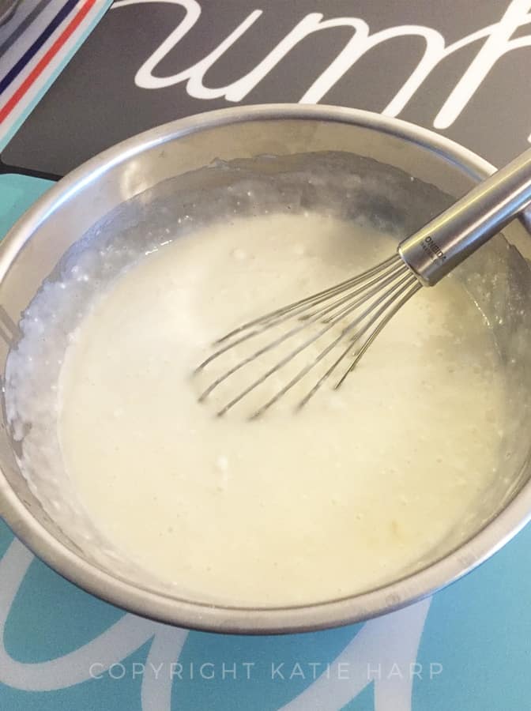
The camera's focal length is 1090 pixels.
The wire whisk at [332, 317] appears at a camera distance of 46.8 cm.
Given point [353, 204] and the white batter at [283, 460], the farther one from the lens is point [353, 204].
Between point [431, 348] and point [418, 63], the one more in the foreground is point [431, 348].
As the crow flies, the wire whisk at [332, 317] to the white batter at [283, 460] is 6.8 cm.
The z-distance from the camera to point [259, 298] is 49.8 cm.
